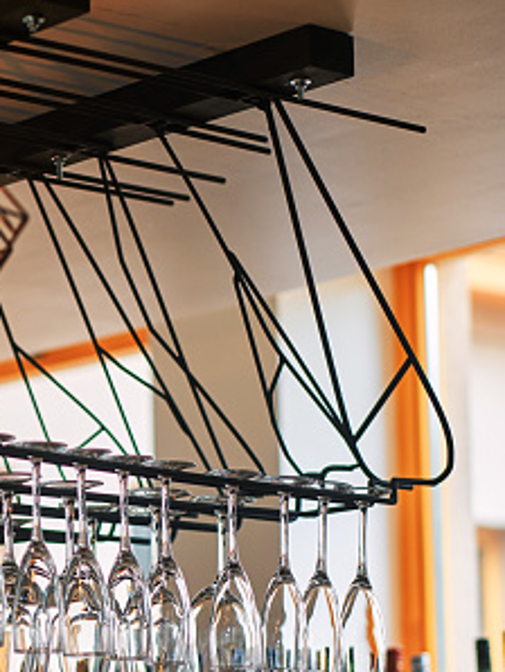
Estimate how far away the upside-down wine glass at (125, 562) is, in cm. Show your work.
Opposite edges: (119, 472), (134, 662)
Physical span ≈ 21.5 cm
Apparent span = √((134 - 119)² + (662 - 472)²) = 191 px
Focal length ≈ 1810 px
Depth = focal length × physical span / apparent span = 1810 × 21.5 / 191 = 203.7 cm
